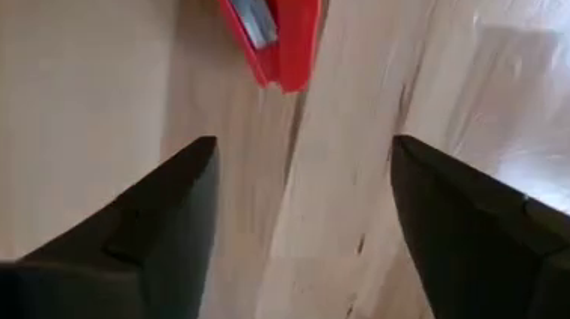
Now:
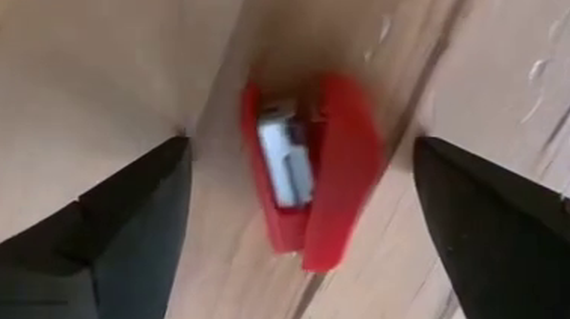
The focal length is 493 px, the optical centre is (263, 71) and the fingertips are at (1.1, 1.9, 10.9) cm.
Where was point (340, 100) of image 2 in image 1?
out of view
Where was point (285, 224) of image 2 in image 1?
[263, 62]
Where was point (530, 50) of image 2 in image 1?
out of view
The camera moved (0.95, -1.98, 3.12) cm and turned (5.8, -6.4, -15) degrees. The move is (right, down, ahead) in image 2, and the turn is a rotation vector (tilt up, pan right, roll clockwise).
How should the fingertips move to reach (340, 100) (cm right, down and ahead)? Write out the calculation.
Same point in image 1: out of view, so can't triangulate
Depth ≈ 9.6 cm
Right of the camera = (x − centre x) × depth / focal length = (340 − 263) × 9.6 / 493 = 1.5 cm
Down from the camera = (y − centre y) × depth / focal length = (100 − 71) × 9.6 / 493 = 0.6 cm
From the fingertips = (right, down, depth) − fingertips = (1.5, 0.6, 9.6) − (1.1, 1.9, 10.9) = (0.4, -1.3, -1.3) cm
Is that point where the fingertips would close? maybe
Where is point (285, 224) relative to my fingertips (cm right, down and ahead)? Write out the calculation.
Same point in image 1: (263, 62)
Lens distortion: small
Without the rotation = (263, 62) rotated by (-5.8, 6.4, 15) degrees = (314, 119)
Disparity in y = 119 − 224 = -105 px
Pixels from centre = 119 − 71 = 48 px
Depth = (focal length × move down − pixels from centre × move ahead) / disparity = (493 × (-1.98) − 48 × 3.12) / (-105) = (-976.14 − 149.76) / (-105) = -1125.9 / (-105) = 10.7 cm
Right of the camera = (x − centre x) × depth / focal length = (285 − 263) × 10.7 / 493 = 0.5 cm
Down from the camera = (y − centre y) × depth / focal length = (224 − 71) × 10.7 / 493 = 3.3 cm
From the fingertips = (right, down, depth) − fingertips = (0.5, 3.3, 10.7) − (1.1, 1.9, 10.9) = (-0.6, 1.4, -0.2) cm
Is that point where the fingertips would close? maybe
